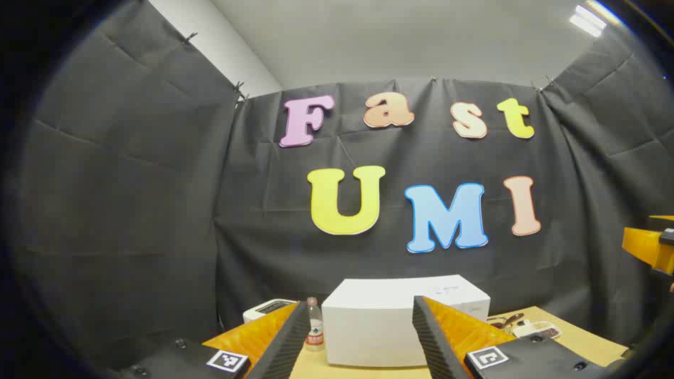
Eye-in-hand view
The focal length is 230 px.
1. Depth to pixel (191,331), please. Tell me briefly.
Approximately 67.7 cm.
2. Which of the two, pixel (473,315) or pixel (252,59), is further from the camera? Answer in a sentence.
Pixel (252,59) is farther.
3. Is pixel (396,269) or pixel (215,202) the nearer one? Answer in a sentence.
The nearer one is pixel (396,269).
